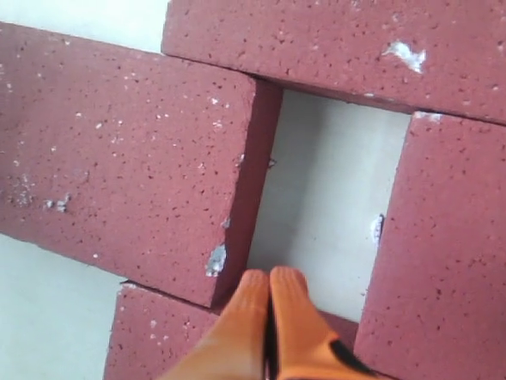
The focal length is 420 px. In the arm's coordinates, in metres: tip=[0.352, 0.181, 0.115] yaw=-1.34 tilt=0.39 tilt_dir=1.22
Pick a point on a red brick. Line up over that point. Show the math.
Red brick: at (485, 68)
Going straight down, the gripper lands at: (343, 213)
Offset right in the image ≈ 0.061 m
Offset up in the image ≈ 0.074 m
Image right, in the arm's axes = (cos(yaw), sin(yaw)) = (cos(-1.34), sin(-1.34)) = (0.229, -0.973)
Image up, in the arm's axes = (-sin(yaw), cos(yaw)) = (0.973, 0.229)
Move = offset right × image right + offset up × image up = 0.061 × (0.229, -0.973) + 0.074 × (0.973, 0.229) = (0.086, -0.042) m
New position = tip + move = (0.352, 0.181) + (0.086, -0.042) = (0.438, 0.139) m
Distance to move = √(0.086² + (-0.042)²) = 0.096 m
Lined up before the move (within 0.02 m)? 0.096 ≥ 0.02, so no
